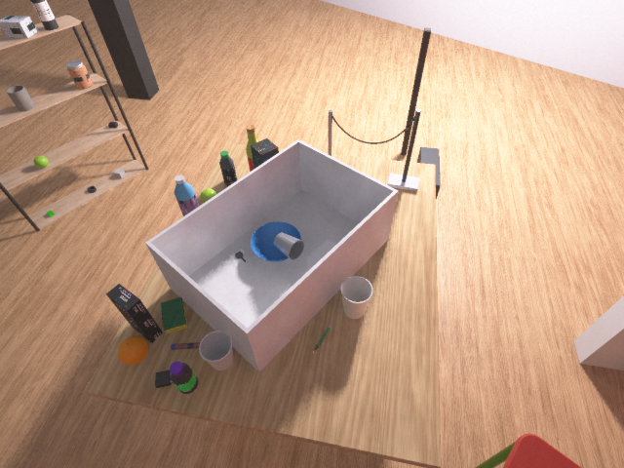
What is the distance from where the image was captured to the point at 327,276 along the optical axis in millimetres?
1031

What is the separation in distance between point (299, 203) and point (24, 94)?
60.29 inches

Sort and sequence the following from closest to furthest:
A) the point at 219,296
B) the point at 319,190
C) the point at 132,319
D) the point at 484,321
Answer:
the point at 132,319
the point at 219,296
the point at 319,190
the point at 484,321

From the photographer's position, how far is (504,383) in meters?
1.575

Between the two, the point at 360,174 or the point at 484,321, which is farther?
the point at 484,321

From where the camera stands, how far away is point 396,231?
131.4cm

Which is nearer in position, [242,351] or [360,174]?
[242,351]

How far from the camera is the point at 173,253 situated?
1.103 metres

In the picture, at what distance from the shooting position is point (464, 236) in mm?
2099

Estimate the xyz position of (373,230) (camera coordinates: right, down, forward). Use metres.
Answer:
(0.184, -0.010, 1.136)

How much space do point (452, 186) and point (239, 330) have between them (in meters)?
1.891

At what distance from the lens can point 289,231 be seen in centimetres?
128.6

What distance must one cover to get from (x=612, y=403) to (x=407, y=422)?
3.800 ft

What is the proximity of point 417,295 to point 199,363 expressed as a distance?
64.9cm

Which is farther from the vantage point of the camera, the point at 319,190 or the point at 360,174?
the point at 319,190

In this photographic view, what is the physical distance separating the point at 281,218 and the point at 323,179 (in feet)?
0.664

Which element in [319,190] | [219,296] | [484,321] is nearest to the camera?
[219,296]

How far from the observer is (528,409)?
1.509m

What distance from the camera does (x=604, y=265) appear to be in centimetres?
195.2

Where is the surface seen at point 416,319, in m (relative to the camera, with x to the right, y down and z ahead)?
(0.300, 0.244, 1.094)

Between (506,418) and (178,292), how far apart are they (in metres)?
1.323

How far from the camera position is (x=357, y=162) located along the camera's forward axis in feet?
5.132

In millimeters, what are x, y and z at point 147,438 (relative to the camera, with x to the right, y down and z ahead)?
(-631, 784, 1469)
